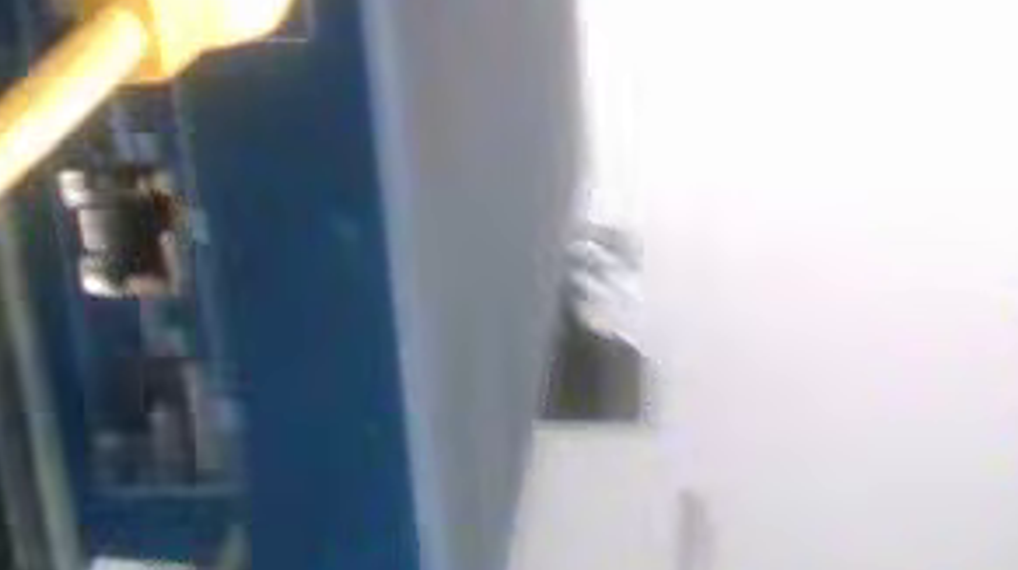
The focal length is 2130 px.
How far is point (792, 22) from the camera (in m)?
2.298
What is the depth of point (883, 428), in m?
2.590
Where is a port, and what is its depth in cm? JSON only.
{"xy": [120, 204], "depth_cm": 23.7}
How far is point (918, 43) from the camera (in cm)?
232.3
